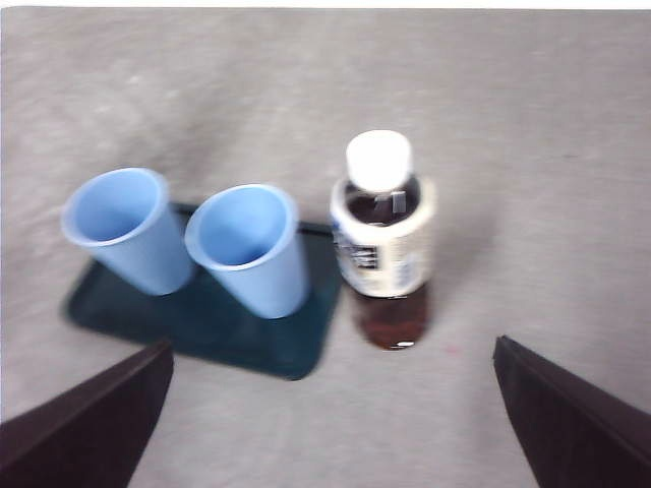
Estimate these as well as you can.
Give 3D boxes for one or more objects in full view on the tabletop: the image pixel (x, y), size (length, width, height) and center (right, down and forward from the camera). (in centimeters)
brown bottle: [381, 216]; [5.9, 4.7, 20.4]; [4.3, 1.7, 32.2] cm

